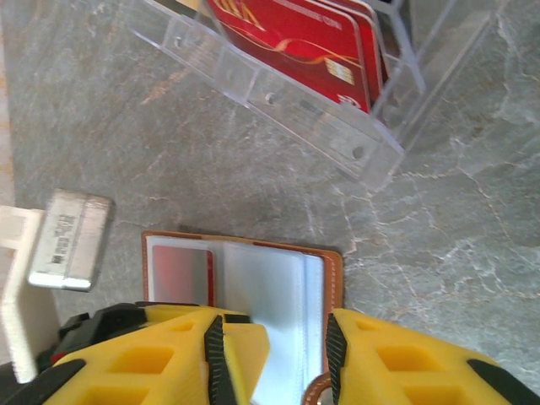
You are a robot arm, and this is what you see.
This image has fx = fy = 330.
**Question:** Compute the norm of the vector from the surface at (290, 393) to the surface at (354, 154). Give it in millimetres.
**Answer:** roughly 136 mm

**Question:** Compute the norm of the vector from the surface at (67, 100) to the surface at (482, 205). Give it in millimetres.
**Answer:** roughly 402 mm

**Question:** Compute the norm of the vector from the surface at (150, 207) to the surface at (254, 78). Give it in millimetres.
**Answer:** roughly 141 mm

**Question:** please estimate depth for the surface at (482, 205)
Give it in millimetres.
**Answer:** It's 131 mm away.

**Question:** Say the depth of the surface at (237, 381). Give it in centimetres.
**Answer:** It's about 14.4 cm away.

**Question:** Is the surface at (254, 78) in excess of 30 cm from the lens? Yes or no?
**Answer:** no

